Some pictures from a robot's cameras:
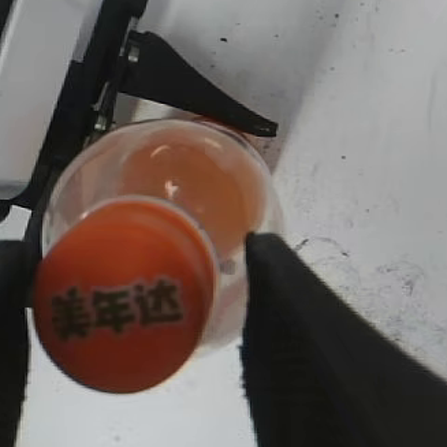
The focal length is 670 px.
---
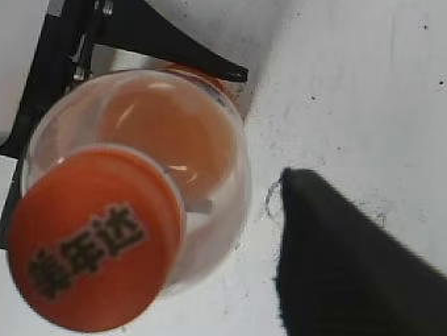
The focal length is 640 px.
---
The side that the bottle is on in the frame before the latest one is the left.
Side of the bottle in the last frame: left.
